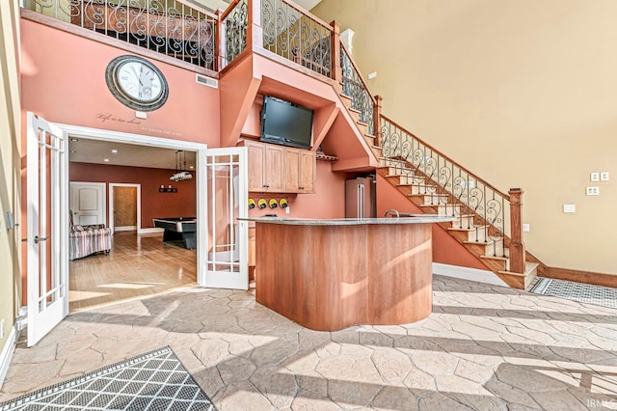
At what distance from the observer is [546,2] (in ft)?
15.0

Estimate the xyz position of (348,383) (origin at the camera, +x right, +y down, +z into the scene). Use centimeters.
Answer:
(28, 123, 191)

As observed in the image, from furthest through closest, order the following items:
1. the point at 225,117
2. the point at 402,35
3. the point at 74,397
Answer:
the point at 402,35
the point at 225,117
the point at 74,397

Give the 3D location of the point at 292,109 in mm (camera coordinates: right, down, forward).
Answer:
(-293, -1767, 5070)

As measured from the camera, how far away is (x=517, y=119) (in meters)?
4.87

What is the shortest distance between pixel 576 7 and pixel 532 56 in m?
0.76

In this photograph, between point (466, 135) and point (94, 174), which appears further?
point (94, 174)

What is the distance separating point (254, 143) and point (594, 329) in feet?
15.7

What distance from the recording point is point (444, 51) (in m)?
5.83

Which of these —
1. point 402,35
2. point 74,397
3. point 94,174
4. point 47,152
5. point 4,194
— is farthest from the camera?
point 94,174

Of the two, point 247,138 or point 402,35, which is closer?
point 247,138

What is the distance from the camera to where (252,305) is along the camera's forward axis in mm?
3430

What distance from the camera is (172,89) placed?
13.4ft

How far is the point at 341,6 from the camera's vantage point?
8.20m

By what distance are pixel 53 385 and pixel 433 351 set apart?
9.35 feet

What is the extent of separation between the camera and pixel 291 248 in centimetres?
295

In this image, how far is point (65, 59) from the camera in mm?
3270

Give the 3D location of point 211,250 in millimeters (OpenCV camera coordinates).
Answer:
(-1550, 717, 4402)

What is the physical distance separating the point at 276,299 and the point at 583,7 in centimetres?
626

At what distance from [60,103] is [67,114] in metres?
0.13

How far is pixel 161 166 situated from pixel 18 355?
32.7 feet

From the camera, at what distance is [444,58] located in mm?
5824

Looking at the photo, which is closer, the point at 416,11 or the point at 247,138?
the point at 247,138
